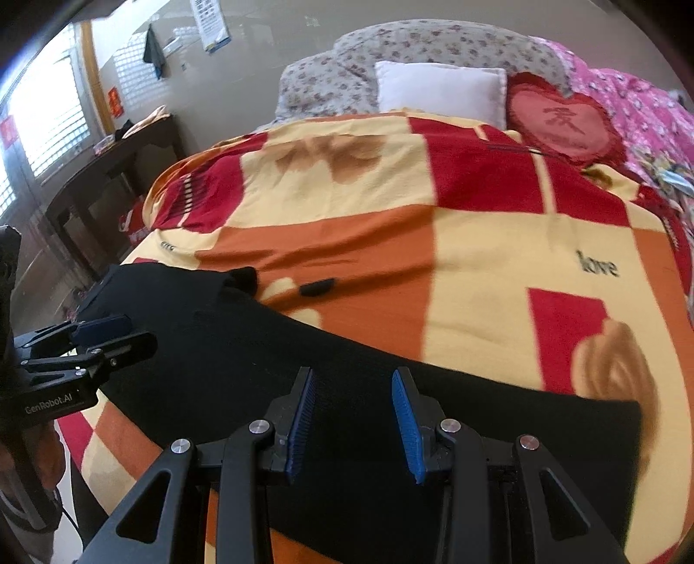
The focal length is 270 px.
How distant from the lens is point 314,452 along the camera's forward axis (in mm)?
121

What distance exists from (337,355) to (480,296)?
0.382 feet

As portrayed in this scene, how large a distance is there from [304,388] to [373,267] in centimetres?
13.6

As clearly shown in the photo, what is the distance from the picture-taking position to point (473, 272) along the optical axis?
199mm

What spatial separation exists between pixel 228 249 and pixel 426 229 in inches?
8.11

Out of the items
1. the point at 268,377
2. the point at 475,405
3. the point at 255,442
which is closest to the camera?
the point at 255,442

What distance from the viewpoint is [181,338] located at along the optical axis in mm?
173

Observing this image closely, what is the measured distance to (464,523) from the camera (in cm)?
4.1

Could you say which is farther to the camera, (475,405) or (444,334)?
(444,334)

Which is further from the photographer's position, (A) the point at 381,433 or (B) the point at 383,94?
(B) the point at 383,94

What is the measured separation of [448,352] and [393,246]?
0.369 feet

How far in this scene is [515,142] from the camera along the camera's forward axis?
0.312 metres

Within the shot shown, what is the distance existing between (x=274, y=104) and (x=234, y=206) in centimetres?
113.3

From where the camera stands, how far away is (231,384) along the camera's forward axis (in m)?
0.147

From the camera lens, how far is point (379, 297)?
198 millimetres

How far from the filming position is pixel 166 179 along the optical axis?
52.2 centimetres

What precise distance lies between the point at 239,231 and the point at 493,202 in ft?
0.943

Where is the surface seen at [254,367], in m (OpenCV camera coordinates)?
(-0.057, 0.036, 0.152)

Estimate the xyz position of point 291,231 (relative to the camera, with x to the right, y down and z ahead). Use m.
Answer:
(-0.061, -0.081, 0.271)

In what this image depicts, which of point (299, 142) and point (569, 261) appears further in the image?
point (299, 142)

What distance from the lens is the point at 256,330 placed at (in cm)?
16.6

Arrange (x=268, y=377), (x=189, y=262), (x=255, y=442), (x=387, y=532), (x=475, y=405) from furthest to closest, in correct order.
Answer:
(x=189, y=262)
(x=268, y=377)
(x=475, y=405)
(x=387, y=532)
(x=255, y=442)

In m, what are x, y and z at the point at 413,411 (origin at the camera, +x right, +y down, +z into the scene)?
(0.022, 0.036, 0.086)
